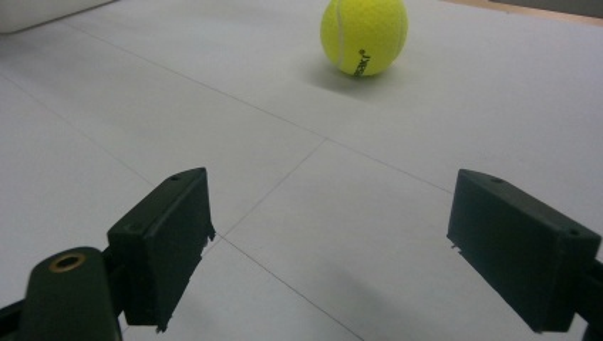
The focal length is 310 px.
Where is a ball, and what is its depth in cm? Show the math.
Location: (364, 36)
Endpoints: (320, 38), (406, 38)
Apparent span = 406 - 320 = 86 px
Actual span ≈ 6.3 cm
Depth = focal length · actual span / apparent span = 310 · 6.3 / 86 = 22.7 cm
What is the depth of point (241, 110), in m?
0.229
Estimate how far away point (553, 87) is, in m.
0.240
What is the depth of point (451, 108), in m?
0.223
